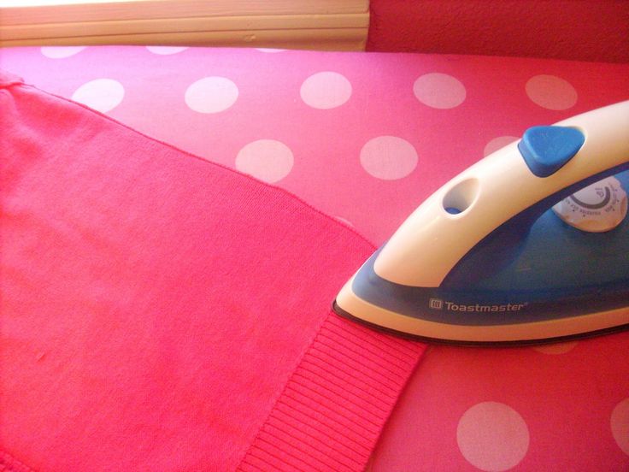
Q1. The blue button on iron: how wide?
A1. 2.4 cm

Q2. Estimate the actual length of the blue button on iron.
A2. 3.4 cm

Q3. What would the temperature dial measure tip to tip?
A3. 4.3 cm

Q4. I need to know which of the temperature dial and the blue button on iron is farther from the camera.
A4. the temperature dial

